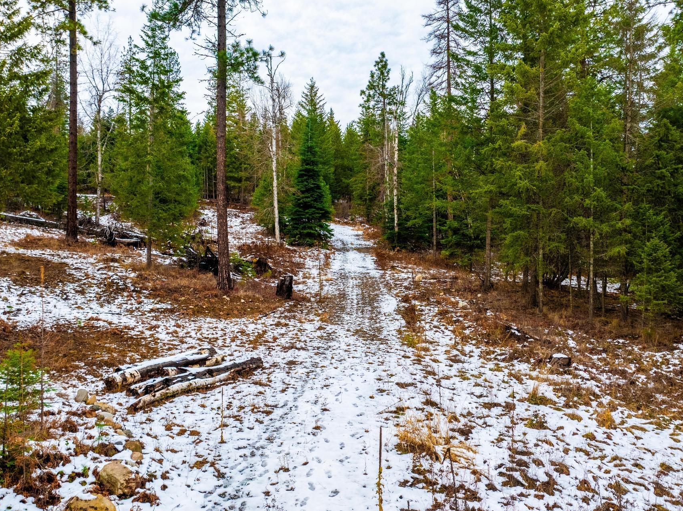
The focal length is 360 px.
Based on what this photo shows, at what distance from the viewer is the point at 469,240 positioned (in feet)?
76.1

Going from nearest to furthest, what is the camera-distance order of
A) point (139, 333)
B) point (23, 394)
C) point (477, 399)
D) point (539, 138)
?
point (23, 394) < point (477, 399) < point (139, 333) < point (539, 138)

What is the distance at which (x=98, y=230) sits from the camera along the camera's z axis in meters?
22.0

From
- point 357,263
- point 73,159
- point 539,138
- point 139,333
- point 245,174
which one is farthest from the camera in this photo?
point 245,174

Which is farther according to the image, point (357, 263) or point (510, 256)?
point (357, 263)

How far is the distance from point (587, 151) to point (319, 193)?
17.2 m

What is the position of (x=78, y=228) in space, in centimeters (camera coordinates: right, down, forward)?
(-1666, -166, 2268)

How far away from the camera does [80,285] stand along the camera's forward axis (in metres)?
12.4

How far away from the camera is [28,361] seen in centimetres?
454

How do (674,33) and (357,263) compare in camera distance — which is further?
(357,263)

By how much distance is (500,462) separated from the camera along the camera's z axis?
548 centimetres

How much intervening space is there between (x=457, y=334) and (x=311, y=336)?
484 cm

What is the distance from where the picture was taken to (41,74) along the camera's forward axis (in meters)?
12.8

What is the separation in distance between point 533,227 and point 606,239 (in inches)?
96.7

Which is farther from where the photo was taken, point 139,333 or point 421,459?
point 139,333

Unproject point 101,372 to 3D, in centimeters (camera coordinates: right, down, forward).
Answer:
(-493, 242, 723)

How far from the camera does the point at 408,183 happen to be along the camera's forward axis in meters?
27.0

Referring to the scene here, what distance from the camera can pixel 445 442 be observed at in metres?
5.79

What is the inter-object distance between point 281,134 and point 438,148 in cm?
1278

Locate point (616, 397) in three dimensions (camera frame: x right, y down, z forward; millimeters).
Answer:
(6118, 3195, 8211)

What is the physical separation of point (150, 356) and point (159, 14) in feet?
36.9

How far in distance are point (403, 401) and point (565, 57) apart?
13.1 meters

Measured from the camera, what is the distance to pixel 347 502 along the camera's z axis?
444 cm
